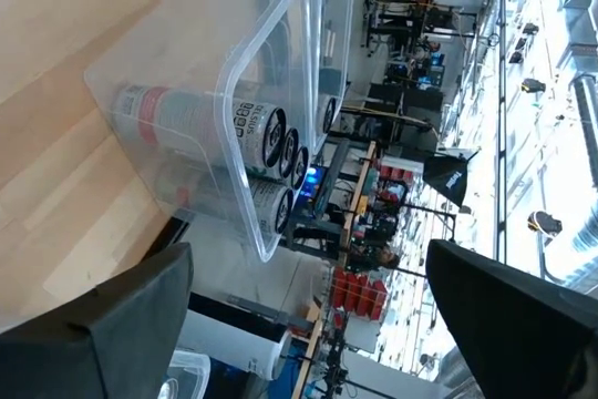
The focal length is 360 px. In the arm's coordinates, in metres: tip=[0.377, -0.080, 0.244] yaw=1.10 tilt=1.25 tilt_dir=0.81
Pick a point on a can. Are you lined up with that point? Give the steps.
Can: at (299, 172)
Spot straight below the gripper: left of the picture
Gap right in the picture ≈ 0.272 m
Gap up in the picture ≈ -0.146 m
Picture right, in the arm's axes = (cos(yaw), sin(yaw)) = (cos(1.10), sin(1.10)) = (0.454, 0.891)
Picture up, in the arm's axes = (-sin(yaw), cos(yaw)) = (-0.891, 0.454)
Move = gap right × picture right + gap up × picture up = 0.272 × (0.454, 0.891) + (-0.146) × (-0.891, 0.454) = (0.254, 0.176) m
New position = tip + move = (0.377, -0.080) + (0.254, 0.176) = (0.631, 0.096) m
Distance to move = √(0.254² + 0.176²) = 0.309 m
Lined up (within 0.02 m)? 0.309 ≥ 0.02, so no
